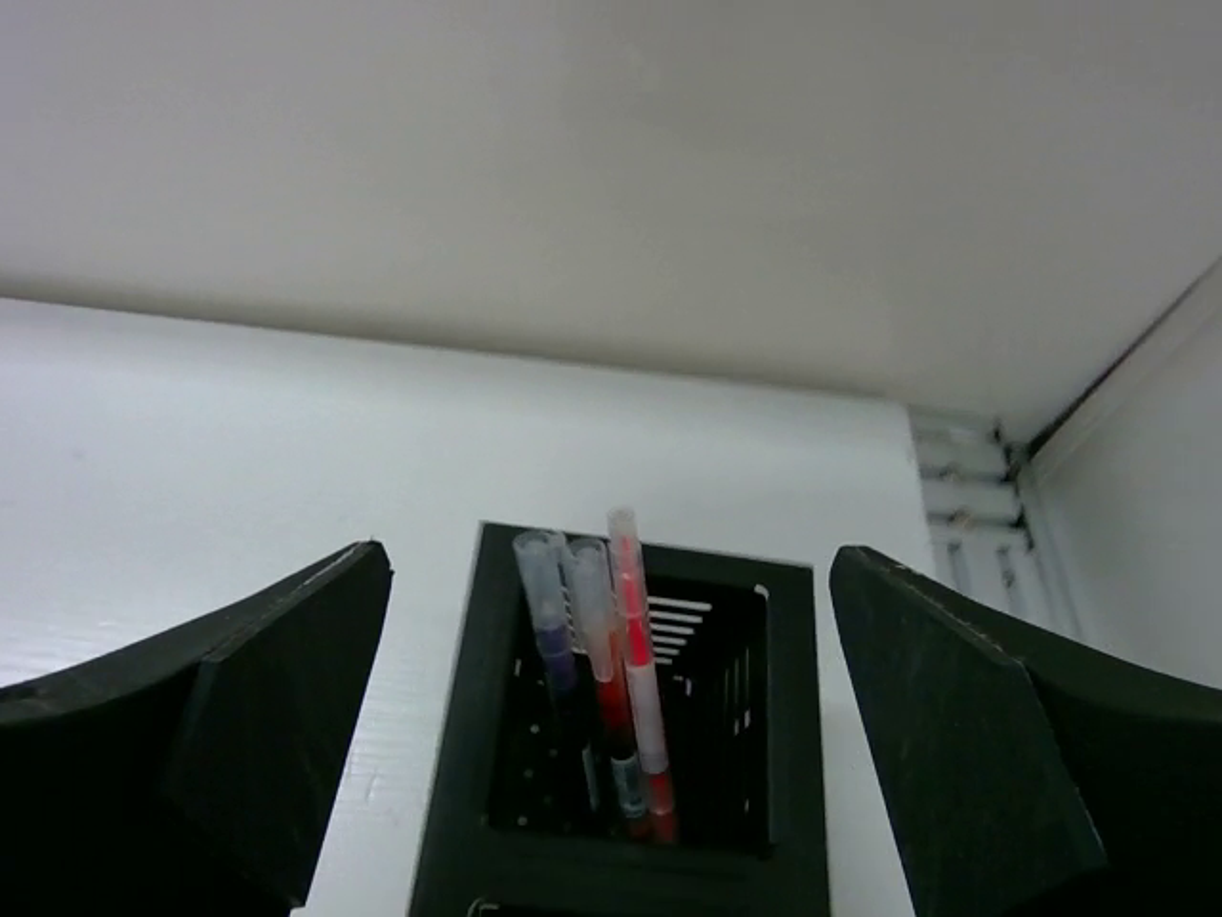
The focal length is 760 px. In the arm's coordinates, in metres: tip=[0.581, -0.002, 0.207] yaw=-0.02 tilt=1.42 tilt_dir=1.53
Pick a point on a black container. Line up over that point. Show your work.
Black container: pixel (516, 841)
Going straight down, the gripper lands at: (561, 702)
Offset right in the image: about -0.012 m
Offset up in the image: about -0.043 m
Image right, in the arm's axes = (cos(yaw), sin(yaw)) = (cos(-0.02), sin(-0.02)) = (1.000, -0.020)
Image up, in the arm's axes = (-sin(yaw), cos(yaw)) = (0.020, 1.000)
Move = offset right * image right + offset up * image up = -0.012 * (1.000, -0.020) + (-0.043) * (0.020, 1.000) = (-0.013, -0.043) m
Goal = tip + move = (0.581, -0.002) + (-0.013, -0.043) = (0.568, -0.045) m
Length of the move = sqrt((-0.013)^2 + (-0.043)^2) = 0.045 m
Lined up already (within 0.02 m)? 0.045 >= 0.02, so no
